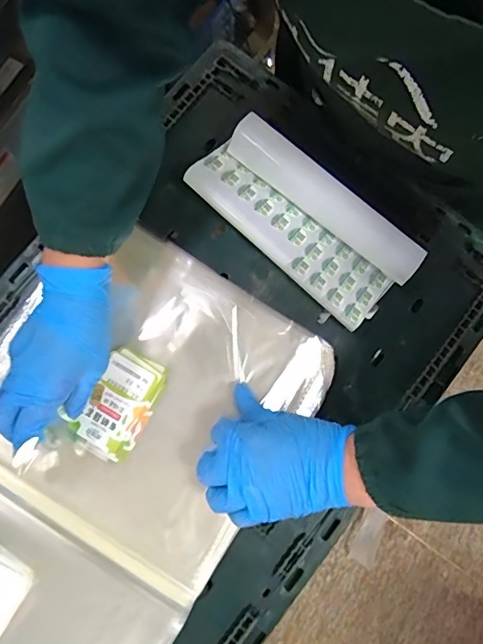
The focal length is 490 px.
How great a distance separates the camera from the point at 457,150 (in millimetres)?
316

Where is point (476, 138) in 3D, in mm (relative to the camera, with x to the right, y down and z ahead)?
(145, -113, 298)

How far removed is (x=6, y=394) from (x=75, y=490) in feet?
0.38

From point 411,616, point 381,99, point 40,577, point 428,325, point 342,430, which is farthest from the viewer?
point 411,616

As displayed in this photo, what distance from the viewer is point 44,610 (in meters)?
0.41

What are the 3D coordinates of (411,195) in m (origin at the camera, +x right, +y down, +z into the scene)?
(0.173, -0.129, 0.495)

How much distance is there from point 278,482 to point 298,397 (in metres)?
0.09

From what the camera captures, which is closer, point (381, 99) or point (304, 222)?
point (381, 99)

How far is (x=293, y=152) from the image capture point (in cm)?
46.4

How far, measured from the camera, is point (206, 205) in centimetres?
47.6

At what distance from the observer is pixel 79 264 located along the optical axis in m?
0.38

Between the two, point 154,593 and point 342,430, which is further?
point 154,593

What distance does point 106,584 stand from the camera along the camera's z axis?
1.357ft

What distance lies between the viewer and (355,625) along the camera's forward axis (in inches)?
47.31

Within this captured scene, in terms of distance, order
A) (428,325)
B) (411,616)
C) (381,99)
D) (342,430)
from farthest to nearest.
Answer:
1. (411,616)
2. (428,325)
3. (342,430)
4. (381,99)

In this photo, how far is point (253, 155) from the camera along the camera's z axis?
46.6cm

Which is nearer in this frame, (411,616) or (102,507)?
(102,507)

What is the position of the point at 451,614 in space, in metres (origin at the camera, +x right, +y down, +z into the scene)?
(0.514, 0.717, 1.190)

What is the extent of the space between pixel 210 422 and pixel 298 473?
0.11 metres

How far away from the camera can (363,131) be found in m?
0.50

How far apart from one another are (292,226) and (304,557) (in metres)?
0.30

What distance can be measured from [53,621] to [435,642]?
112.9 centimetres

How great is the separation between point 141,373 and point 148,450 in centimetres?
7.0
